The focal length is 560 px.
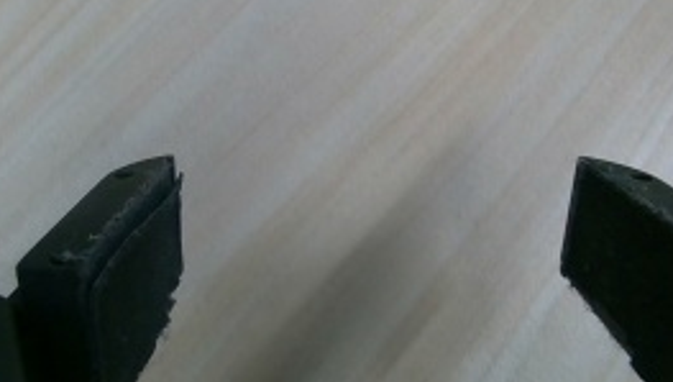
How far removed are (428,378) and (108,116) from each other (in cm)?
10.0

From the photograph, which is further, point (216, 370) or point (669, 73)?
point (669, 73)

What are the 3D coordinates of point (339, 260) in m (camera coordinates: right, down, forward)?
(0.001, 0.017, 0.136)

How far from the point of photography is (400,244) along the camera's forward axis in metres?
0.137

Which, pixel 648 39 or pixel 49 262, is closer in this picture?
pixel 49 262

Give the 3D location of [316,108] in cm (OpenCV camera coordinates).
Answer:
(-0.5, -2.1, 14.1)

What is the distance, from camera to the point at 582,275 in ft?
0.308

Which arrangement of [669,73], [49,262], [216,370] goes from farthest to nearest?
[669,73] → [216,370] → [49,262]

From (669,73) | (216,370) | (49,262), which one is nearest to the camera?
(49,262)

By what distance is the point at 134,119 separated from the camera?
0.137m

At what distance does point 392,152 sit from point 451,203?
0.019 metres

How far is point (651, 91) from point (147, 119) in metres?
0.133

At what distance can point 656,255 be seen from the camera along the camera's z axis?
0.077m

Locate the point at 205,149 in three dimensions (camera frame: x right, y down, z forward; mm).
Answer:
(-33, -10, 138)

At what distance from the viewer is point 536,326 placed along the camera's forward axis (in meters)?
0.136

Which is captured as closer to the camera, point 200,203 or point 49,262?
point 49,262

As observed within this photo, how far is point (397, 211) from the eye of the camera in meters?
0.139

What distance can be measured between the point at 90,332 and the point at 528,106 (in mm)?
119

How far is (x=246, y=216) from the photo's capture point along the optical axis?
0.136m

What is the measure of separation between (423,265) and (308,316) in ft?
0.099

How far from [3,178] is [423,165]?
0.339 ft

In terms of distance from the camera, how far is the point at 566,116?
0.146m

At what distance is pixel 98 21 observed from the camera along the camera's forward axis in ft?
0.462
